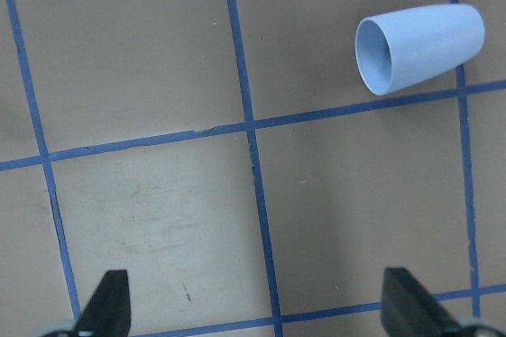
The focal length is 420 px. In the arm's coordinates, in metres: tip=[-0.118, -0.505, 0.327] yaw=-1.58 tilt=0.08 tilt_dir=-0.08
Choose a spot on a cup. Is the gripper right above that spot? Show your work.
Cup: pixel (407, 46)
Going straight down, the gripper lands at: (239, 173)
Offset right in the picture ≈ 0.156 m
Offset up in the picture ≈ 0.127 m
Picture right, in the arm's axes = (cos(yaw), sin(yaw)) = (cos(-1.58), sin(-1.58)) = (-0.009, -1.000)
Picture up, in the arm's axes = (-sin(yaw), cos(yaw)) = (1.000, -0.009)
Move = offset right * picture right + offset up * picture up = 0.156 * (-0.009, -1.000) + 0.127 * (1.000, -0.009) = (0.126, -0.157) m
New position = tip + move = (-0.118, -0.505) + (0.126, -0.157) = (0.008, -0.662) m
Length of the move = sqrt(0.126^2 + (-0.157)^2) = 0.201 m
Lined up (within 0.02 m)? 0.201 >= 0.02, so no
